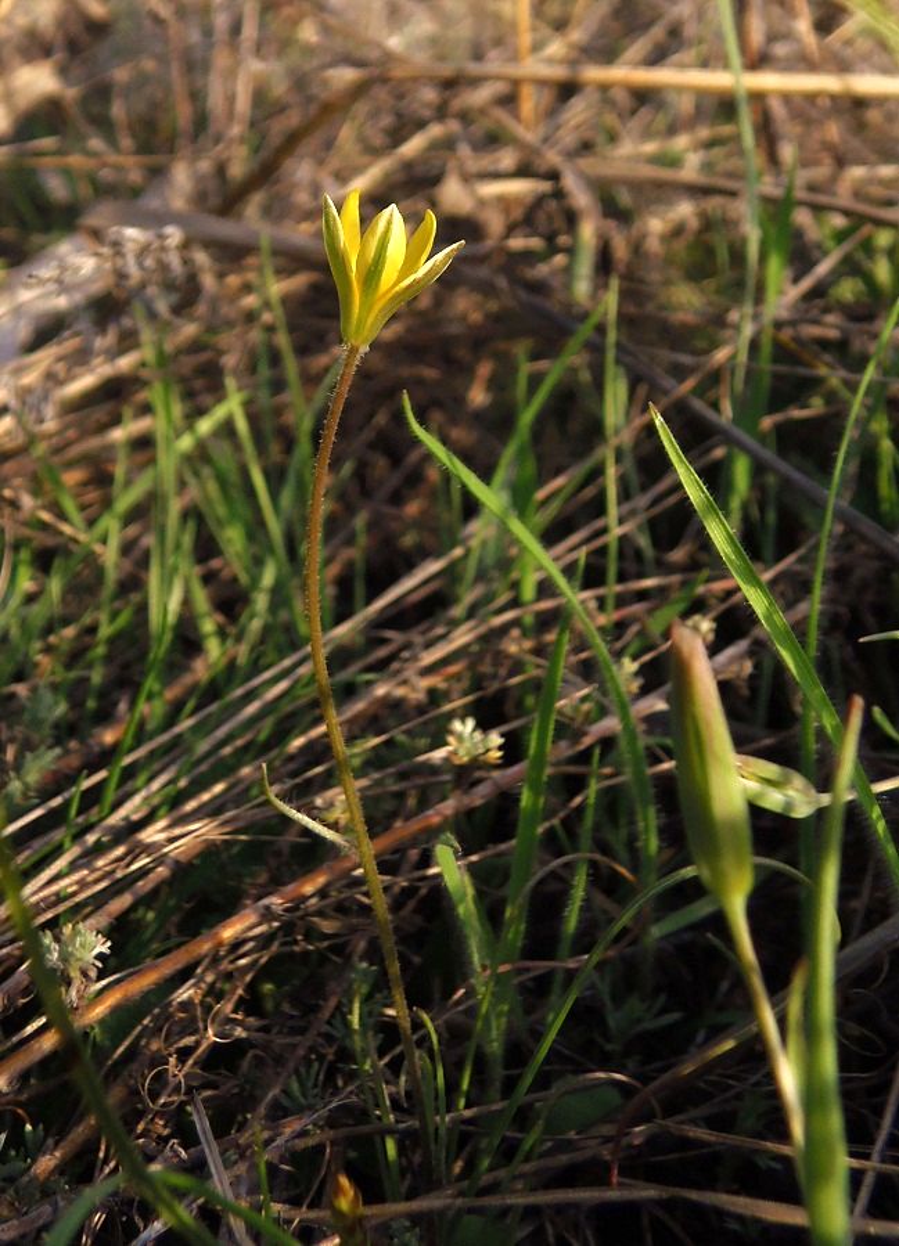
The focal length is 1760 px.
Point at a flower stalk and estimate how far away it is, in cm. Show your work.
Position in the image: (367, 309)
Edge pixels: (353, 191), (430, 1174)
Span in pixels = √((430 − 353)² + (1174 − 191)²) = 986 px
Actual span ≈ 9.3 cm
Depth = focal length × actual span ÷ span in pixels = 1760 × 9.3 ÷ 986 = 16.6 cm
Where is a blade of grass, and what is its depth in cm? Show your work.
Position in the image: (590, 631)
Edge pixels: (407, 395), (657, 864)
Span in pixels = √((657 − 407)² + (864 − 395)²) = 531 px
Actual span ≈ 5.8 cm
Depth = focal length × actual span ÷ span in pixels = 1760 × 5.8 ÷ 531 = 19.2 cm
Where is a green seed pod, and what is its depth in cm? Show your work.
Position in the image: (709, 774)
Edge pixels: (679, 622), (732, 910)
Span in pixels = √((732 − 679)² + (910 − 622)²) = 293 px
Actual span ≈ 2.4 cm
Depth = focal length × actual span ÷ span in pixels = 1760 × 2.4 ÷ 293 = 14.4 cm
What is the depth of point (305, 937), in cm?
22.2
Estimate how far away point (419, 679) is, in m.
0.25
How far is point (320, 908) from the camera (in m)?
0.21
